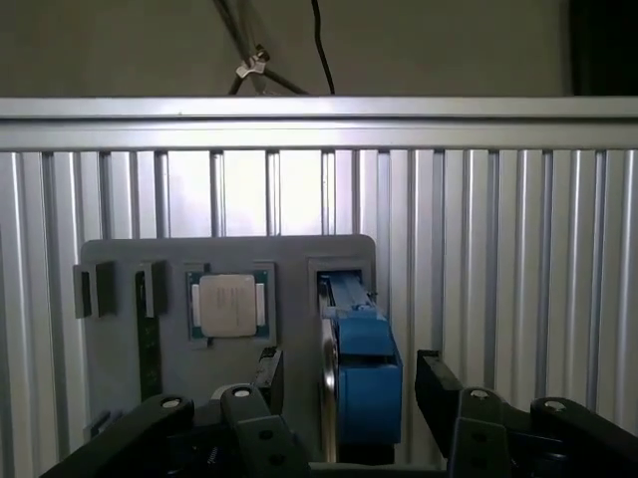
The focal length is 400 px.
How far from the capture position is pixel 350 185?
0.281m

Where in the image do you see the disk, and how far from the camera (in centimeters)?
[364,384], 12.9 centimeters

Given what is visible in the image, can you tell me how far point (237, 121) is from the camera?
27.8 centimetres

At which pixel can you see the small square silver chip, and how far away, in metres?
(227, 301), 0.261 metres

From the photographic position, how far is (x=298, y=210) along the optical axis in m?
0.281

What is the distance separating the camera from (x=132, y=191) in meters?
0.278

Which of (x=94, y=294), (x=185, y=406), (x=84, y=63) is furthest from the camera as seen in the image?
(x=84, y=63)

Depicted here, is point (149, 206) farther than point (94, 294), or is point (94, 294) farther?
point (149, 206)

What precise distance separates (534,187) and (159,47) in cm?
104.1

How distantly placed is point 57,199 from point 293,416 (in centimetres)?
22.9

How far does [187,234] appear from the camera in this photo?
10.99 inches

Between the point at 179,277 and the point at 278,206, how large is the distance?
8.4cm

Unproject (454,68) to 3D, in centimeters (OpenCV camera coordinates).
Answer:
(35.2, -45.8, 101.6)

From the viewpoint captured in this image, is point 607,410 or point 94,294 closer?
point 94,294

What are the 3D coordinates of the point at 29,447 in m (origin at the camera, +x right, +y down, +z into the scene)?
(-0.211, 0.149, 0.286)

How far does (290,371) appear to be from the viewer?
279mm

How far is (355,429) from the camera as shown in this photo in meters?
0.130

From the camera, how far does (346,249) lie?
10.87 inches

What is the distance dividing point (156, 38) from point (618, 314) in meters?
1.137
